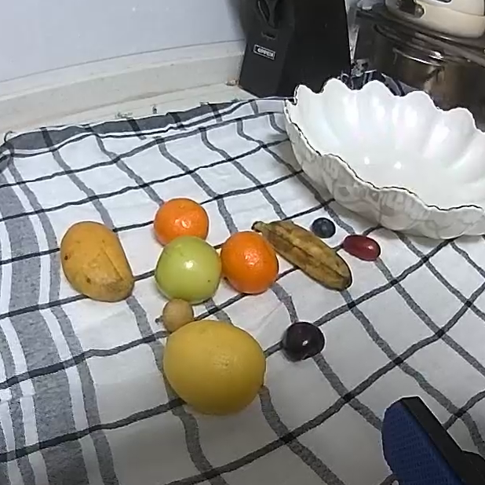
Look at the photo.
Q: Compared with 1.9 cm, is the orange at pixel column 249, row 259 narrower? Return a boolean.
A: false
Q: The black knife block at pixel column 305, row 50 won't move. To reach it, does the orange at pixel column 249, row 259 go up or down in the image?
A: up
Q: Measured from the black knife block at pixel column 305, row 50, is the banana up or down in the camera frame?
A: down
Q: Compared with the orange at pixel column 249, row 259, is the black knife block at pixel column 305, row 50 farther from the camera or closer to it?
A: farther
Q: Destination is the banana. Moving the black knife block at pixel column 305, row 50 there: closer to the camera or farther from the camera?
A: closer
